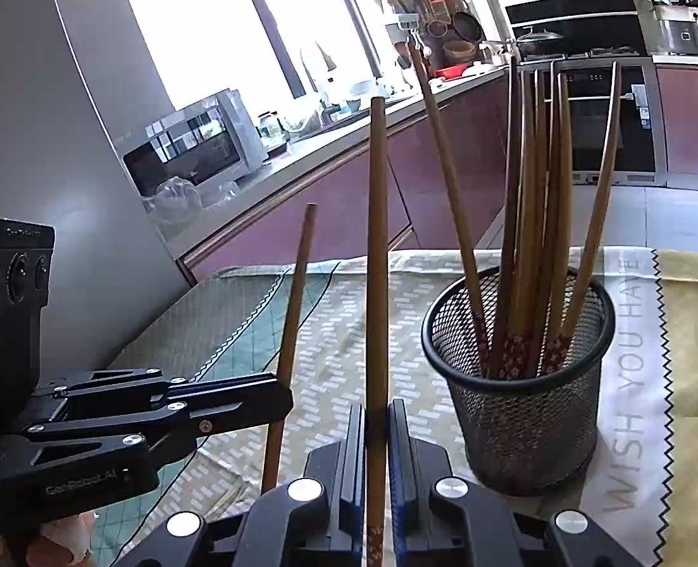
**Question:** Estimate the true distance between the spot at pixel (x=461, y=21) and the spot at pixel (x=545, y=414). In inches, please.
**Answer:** Roughly 113.6 in

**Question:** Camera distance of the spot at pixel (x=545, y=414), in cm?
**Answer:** Roughly 13.6 cm

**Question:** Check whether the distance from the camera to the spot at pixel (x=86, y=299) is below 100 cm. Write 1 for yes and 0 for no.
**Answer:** 1

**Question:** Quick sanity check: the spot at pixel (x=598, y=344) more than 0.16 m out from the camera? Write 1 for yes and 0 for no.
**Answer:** 0

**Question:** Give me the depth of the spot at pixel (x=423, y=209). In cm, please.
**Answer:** Roughly 134.6 cm

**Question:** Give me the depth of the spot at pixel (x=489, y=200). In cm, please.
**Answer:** Roughly 179.8 cm

